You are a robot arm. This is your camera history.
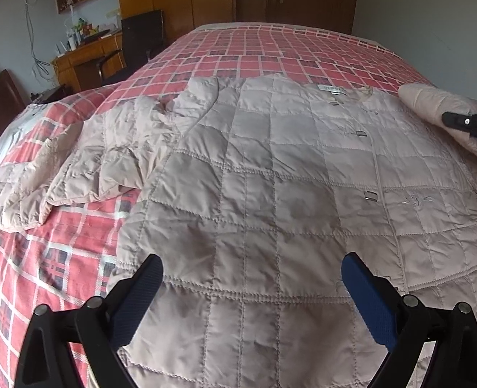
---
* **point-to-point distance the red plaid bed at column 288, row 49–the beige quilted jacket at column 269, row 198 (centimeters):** 56.2
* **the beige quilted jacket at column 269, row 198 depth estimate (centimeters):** 19.6
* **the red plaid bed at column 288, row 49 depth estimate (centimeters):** 54.2
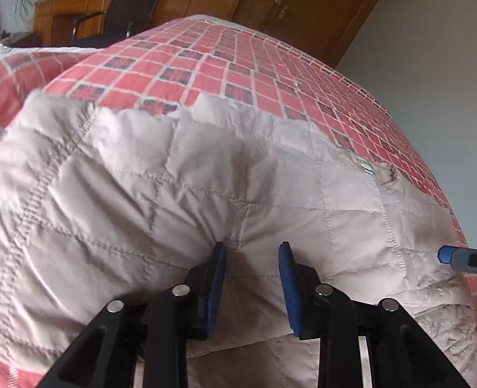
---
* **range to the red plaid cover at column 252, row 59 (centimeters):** 44.8
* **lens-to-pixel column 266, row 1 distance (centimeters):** 150.7
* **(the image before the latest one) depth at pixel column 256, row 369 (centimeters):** 11.1
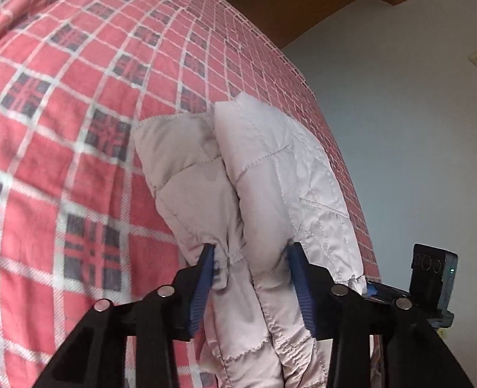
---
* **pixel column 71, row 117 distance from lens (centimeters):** 13.9
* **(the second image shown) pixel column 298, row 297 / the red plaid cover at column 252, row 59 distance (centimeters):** 51.0
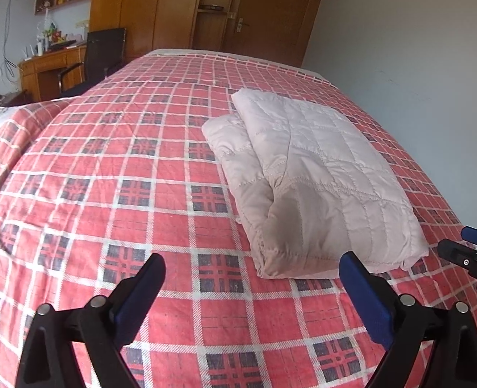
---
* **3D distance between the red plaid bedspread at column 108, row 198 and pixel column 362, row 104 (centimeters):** 174.0
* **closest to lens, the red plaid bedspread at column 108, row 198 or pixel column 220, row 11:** red plaid bedspread at column 108, row 198
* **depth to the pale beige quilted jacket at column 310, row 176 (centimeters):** 19.5
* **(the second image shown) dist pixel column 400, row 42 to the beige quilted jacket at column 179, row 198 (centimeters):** 224.1
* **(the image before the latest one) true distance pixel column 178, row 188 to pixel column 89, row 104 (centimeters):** 12.6
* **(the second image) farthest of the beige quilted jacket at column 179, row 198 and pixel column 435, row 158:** pixel column 435, row 158
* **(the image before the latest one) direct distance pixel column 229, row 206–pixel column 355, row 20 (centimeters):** 272.7
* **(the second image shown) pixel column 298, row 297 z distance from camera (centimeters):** 7.5
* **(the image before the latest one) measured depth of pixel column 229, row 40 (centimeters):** 48.8
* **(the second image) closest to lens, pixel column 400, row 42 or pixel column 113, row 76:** pixel column 113, row 76
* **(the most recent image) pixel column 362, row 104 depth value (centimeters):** 140.8
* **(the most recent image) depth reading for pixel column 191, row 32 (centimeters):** 168.0
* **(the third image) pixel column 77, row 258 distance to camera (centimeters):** 11.0
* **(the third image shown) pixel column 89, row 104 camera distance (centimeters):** 15.7
